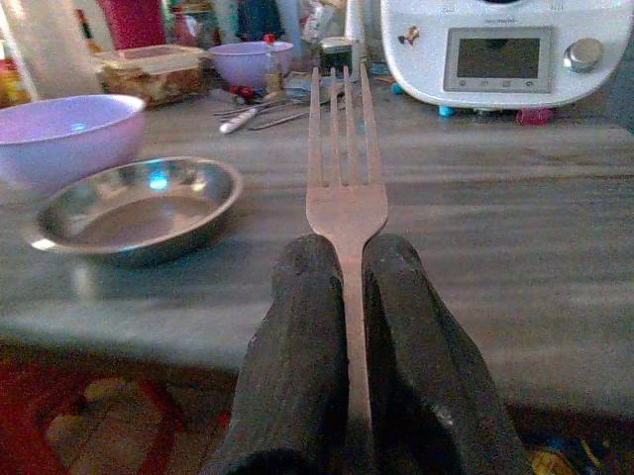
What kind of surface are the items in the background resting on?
A grey, streaked countertop
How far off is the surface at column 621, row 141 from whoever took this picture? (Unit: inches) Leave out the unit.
15.9
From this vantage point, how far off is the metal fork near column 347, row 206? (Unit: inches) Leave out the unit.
4.6
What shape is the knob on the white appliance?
Round
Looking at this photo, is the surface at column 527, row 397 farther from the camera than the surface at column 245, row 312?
no
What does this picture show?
A gripper with dark fingers holds a metal fork upright in front of a cluttered counter with bowls, utensils and a white appliance.
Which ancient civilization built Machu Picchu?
Machu Picchu was built by the Inca.
